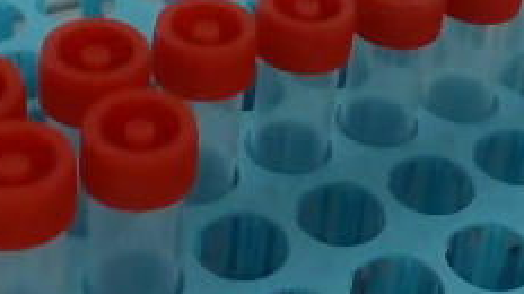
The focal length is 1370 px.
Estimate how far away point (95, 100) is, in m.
0.361
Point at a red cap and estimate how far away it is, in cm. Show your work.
Position in the image: (12, 173)
Endpoints: (14, 120), (14, 249)
Span in the image = 249 - 120 = 129 px
True span ≈ 3.2 cm
Depth = focal length × true span / span in the image = 1370 × 3.2 / 129 = 34.0 cm
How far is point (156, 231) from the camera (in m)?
0.356
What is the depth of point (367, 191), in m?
0.428
